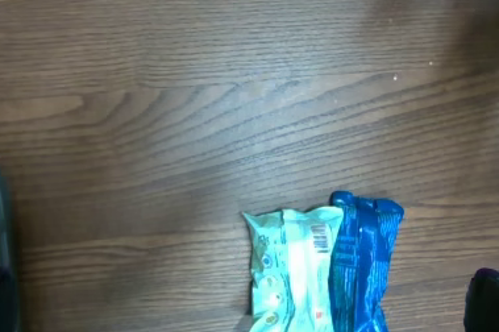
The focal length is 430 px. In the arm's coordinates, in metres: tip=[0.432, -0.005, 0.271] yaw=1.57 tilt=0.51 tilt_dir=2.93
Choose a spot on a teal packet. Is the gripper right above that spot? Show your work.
Teal packet: pixel (292, 236)
Spot straight below the gripper: (196, 191)
Gap right in the image ≈ 0.079 m
Gap up in the image ≈ -0.035 m
Image right, in the arm's axes = (cos(yaw), sin(yaw)) = (cos(1.57), sin(1.57)) = (0.001, 1.000)
Image up, in the arm's axes = (-sin(yaw), cos(yaw)) = (-1.000, 0.001)
Move = gap right × image right + gap up × image up = 0.079 × (0.001, 1.000) + (-0.035) × (-1.000, 0.001) = (0.035, 0.079) m
New position = tip + move = (0.432, -0.005) + (0.035, 0.079) = (0.467, 0.074) m
Distance to move = √(0.035² + 0.079²) = 0.086 m
Lined up (within 0.02 m)? 0.086 ≥ 0.02, so no
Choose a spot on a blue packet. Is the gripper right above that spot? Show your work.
Blue packet: pixel (360, 237)
Spot straight below the gripper: (196, 191)
Gap right in the image ≈ 0.137 m
Gap up in the image ≈ -0.036 m
Image right, in the arm's axes = (cos(yaw), sin(yaw)) = (cos(1.57), sin(1.57)) = (0.001, 1.000)
Image up, in the arm's axes = (-sin(yaw), cos(yaw)) = (-1.000, 0.001)
Move = gap right × image right + gap up × image up = 0.137 × (0.001, 1.000) + (-0.036) × (-1.000, 0.001) = (0.036, 0.137) m
New position = tip + move = (0.432, -0.005) + (0.036, 0.137) = (0.468, 0.132) m
Distance to move = √(0.036² + 0.137²) = 0.142 m
Lined up (within 0.02 m)? 0.142 ≥ 0.02, so no
